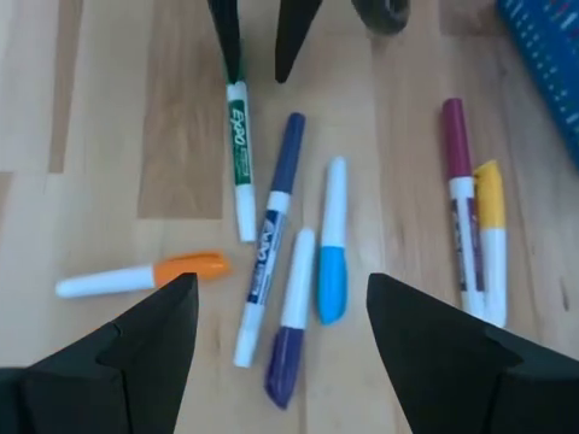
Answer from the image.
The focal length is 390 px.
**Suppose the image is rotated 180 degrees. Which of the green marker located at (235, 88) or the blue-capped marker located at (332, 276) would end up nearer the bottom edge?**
the green marker

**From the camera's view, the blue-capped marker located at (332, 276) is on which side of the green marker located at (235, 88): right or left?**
right

